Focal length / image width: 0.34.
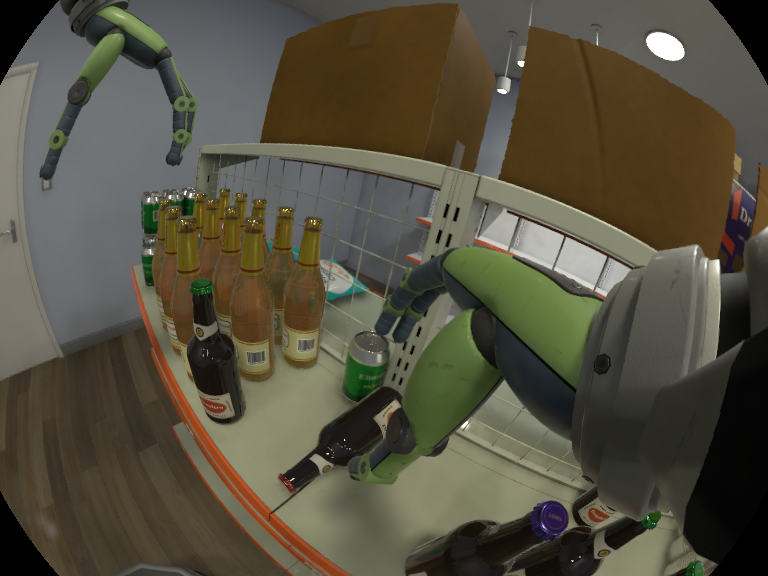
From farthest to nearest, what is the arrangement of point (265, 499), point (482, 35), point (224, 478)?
1. point (482, 35)
2. point (224, 478)
3. point (265, 499)

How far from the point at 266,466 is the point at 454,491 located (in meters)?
0.266

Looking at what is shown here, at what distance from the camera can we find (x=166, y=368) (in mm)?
351

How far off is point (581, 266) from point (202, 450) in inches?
113.97

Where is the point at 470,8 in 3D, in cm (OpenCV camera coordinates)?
(61.0, -197.1, 100.5)

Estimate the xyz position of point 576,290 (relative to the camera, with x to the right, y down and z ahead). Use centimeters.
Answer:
(5.3, 0.1, 5.9)

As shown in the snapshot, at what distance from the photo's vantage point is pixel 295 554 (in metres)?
0.344

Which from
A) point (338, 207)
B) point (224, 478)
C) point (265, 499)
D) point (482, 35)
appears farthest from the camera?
point (338, 207)

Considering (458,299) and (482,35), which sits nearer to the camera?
(458,299)

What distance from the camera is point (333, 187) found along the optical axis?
2.805m

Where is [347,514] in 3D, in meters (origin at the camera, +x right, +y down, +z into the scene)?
(-0.045, 0.282, 0.238)

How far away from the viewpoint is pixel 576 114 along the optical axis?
0.186m

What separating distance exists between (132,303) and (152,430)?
1.073 metres

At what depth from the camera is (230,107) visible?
143.4 centimetres

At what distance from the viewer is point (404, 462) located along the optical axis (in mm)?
99

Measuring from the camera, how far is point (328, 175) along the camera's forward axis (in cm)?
265.7

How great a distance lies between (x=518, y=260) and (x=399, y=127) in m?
0.304

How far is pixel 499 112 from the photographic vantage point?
2.071 m

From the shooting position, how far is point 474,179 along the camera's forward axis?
25.9 cm

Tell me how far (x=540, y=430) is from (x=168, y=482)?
4.966 feet

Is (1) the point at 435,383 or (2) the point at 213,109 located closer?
(1) the point at 435,383

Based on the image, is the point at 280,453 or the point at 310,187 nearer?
the point at 280,453

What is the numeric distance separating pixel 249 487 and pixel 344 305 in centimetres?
52.6
